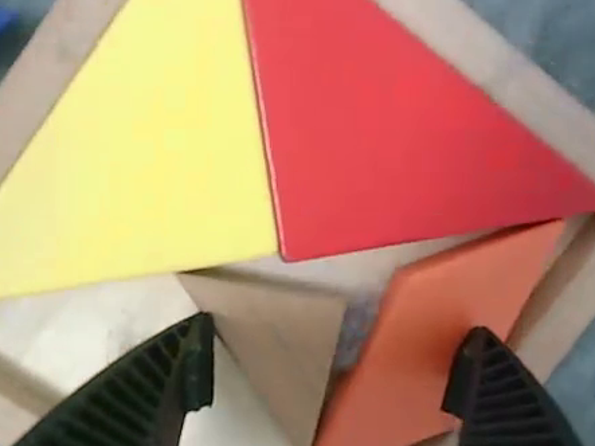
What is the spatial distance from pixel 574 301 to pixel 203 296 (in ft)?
0.256

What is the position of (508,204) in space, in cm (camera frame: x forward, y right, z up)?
(12.6, 4.3, 0.4)

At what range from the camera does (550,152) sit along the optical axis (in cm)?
12.5

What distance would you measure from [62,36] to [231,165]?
0.128 feet

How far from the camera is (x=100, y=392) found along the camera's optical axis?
0.315 feet

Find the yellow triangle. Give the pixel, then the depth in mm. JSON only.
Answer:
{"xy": [136, 171], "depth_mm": 116}

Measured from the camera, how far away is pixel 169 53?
0.114 m

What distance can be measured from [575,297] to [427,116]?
0.165 ft

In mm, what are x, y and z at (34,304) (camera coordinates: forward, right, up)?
(122, -54, -17)

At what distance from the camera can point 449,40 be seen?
0.120m

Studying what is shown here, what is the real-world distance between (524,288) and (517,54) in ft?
0.156

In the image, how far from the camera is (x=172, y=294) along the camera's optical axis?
12.6 cm

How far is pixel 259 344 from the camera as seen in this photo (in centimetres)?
12.6

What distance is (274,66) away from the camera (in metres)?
0.116

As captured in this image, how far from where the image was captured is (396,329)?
5.00 inches

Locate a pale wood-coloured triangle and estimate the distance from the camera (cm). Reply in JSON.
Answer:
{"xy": [277, 337], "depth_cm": 12.5}
